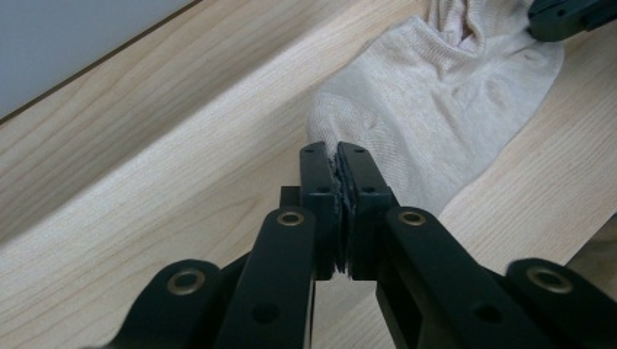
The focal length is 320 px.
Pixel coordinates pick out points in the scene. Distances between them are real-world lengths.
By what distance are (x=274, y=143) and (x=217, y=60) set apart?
50 millimetres

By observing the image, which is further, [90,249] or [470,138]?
[470,138]

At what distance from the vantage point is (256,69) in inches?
6.17

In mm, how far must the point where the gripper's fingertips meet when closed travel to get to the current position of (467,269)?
59

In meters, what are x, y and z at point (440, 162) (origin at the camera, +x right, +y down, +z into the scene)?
(0.067, -0.006, 0.160)

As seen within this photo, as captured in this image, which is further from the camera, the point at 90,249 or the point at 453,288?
the point at 90,249

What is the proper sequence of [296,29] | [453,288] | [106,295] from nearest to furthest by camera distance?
[453,288] → [106,295] → [296,29]

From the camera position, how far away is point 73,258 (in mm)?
133

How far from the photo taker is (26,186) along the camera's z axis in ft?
0.441

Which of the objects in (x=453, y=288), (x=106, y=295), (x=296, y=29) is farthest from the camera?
(x=296, y=29)

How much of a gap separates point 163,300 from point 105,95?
0.414 ft

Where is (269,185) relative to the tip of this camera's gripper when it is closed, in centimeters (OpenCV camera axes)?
(-2.3, 1.0, 4.2)

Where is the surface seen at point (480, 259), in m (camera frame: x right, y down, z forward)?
(0.087, 0.043, 0.159)

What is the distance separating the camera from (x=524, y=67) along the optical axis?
17.2 centimetres

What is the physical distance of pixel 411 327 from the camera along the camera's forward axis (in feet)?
0.222

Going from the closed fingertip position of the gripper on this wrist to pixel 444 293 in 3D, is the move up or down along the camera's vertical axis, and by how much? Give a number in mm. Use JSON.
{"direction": "down", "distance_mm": 25}

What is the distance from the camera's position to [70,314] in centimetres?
13.0

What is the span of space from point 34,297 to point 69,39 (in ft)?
0.344

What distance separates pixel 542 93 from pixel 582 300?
158 mm

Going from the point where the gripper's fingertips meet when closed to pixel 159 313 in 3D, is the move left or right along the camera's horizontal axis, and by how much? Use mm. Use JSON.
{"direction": "left", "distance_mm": 30}

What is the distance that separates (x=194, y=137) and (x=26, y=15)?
6.8 centimetres

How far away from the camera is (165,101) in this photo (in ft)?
0.485

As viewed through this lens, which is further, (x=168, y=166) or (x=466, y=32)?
(x=466, y=32)

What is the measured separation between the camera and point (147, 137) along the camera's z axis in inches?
5.69

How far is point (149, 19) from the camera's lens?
0.141 metres

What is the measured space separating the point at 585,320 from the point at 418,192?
0.103m

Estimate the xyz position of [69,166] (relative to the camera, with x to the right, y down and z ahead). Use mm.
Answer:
(-105, -4, 138)
